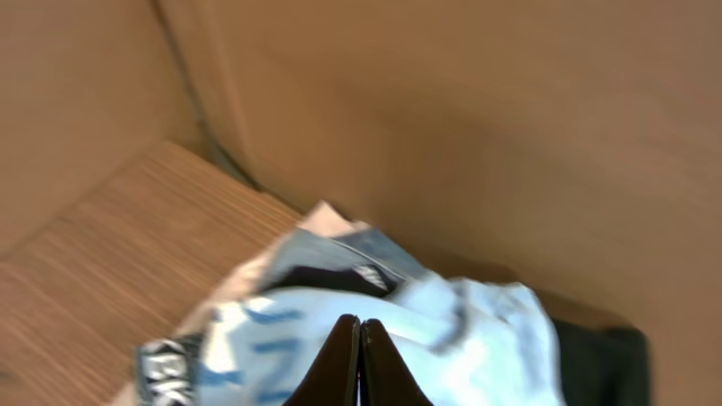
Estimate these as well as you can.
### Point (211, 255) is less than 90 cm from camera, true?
Yep.

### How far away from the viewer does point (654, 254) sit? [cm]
19.9 cm.

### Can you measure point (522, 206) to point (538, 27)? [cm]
11.1 cm.

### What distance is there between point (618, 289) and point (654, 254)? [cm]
4.2 cm.

